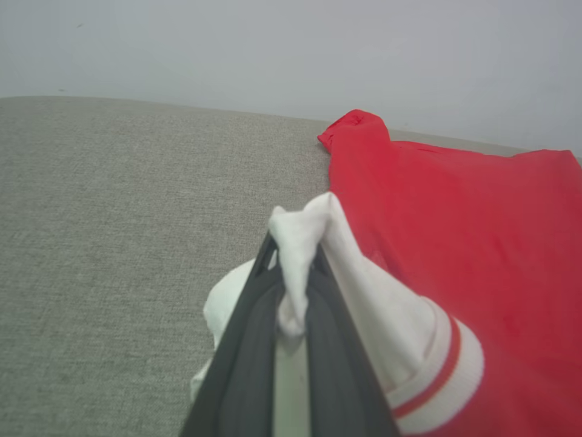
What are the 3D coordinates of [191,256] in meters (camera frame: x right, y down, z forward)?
(-0.063, 0.024, 0.190)

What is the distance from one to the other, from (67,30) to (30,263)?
0.46 meters

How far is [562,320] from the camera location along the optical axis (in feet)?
0.64

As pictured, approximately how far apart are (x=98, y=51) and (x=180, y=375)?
0.54m

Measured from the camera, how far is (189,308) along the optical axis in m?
0.17

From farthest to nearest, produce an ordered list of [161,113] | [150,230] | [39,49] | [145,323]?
[39,49] > [161,113] > [150,230] > [145,323]

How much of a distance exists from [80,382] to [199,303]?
0.06m

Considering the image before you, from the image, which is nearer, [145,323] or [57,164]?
[145,323]

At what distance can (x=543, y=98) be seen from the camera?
21.30 inches

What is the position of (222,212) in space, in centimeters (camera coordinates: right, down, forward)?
(-5.1, -0.5, 22.2)

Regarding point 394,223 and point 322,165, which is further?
point 322,165

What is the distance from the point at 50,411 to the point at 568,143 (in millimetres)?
900

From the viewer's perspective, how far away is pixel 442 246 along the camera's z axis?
222 millimetres

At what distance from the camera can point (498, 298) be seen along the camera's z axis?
0.20 m

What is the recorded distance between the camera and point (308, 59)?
48.5cm

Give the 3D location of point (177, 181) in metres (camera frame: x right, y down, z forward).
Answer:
(-0.092, -0.031, 0.243)

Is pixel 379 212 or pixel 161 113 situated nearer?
pixel 379 212

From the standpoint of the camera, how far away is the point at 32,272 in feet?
0.56

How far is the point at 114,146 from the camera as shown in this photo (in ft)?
0.89

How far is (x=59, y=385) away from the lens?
133 mm

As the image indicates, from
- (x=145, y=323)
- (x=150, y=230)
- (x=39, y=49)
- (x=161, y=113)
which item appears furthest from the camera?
(x=39, y=49)

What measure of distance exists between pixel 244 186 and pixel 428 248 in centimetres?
15.4
